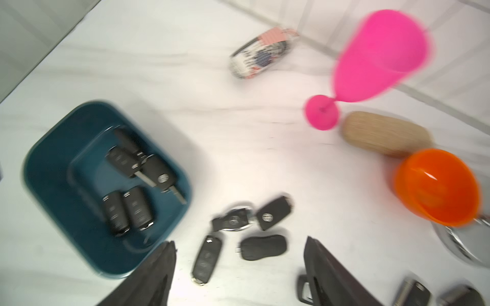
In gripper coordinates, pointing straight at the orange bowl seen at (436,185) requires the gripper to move down.
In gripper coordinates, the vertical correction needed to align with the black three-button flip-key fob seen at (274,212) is 12.9 cm down.
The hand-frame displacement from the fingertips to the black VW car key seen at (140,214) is 16.2 cm left, 12.2 cm down and 14.7 cm forward.
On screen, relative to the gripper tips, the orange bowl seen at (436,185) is higher.
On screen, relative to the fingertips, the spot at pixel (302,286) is lower.
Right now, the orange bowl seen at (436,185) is 41.5 cm from the gripper tips.
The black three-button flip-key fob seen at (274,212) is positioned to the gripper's right.
